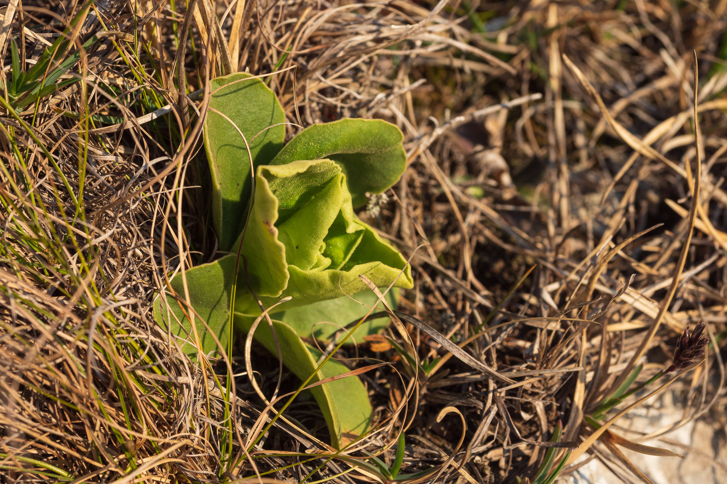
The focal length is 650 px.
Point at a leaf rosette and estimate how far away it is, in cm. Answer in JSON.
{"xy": [290, 242], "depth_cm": 15.0}
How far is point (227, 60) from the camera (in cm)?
16.4
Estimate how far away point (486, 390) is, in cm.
17.4
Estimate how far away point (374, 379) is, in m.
0.18
